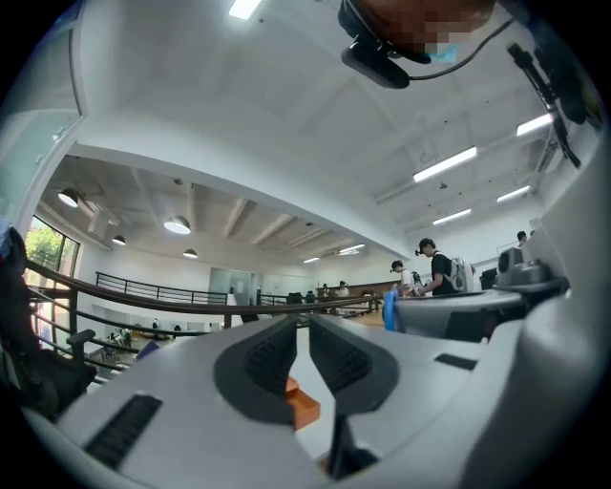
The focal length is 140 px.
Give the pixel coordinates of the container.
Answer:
[304, 406]

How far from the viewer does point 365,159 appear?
2662 millimetres

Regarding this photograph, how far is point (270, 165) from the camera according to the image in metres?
1.662

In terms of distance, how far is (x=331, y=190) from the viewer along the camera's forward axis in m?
2.381

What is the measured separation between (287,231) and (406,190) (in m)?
4.252

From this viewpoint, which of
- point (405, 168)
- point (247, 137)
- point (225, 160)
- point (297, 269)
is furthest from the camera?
point (297, 269)

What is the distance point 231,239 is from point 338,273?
17.601 feet

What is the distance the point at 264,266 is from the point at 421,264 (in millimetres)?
6959

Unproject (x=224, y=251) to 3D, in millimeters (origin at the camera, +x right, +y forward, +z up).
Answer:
(-3614, 6003, -315)

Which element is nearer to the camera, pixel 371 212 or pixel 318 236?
pixel 371 212

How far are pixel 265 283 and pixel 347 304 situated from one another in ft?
18.094

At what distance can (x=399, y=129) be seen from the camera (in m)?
1.933

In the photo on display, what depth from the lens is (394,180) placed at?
3.130 metres

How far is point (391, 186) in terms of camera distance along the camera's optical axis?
332.4 centimetres

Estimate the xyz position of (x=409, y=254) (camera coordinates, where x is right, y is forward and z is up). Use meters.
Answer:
(4.085, 4.946, -0.387)

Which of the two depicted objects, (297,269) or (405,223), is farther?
(297,269)

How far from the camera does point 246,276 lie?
6.843 meters

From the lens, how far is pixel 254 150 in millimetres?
1559
